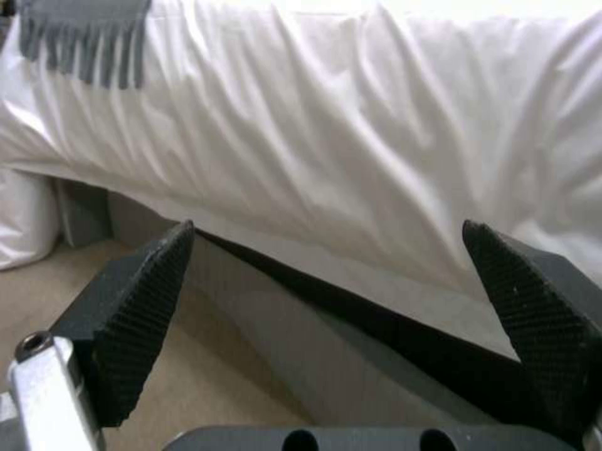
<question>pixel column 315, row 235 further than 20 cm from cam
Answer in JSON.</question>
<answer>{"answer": true}</answer>
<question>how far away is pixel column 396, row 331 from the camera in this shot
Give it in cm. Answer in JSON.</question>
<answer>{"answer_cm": 47}</answer>
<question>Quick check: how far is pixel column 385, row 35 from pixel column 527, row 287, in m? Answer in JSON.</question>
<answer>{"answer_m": 0.33}</answer>
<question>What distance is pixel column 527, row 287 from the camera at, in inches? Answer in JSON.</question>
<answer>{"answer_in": 3}</answer>
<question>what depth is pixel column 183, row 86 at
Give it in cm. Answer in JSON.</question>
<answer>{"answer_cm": 49}</answer>
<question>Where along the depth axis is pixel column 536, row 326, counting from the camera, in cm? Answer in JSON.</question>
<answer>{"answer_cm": 9}</answer>
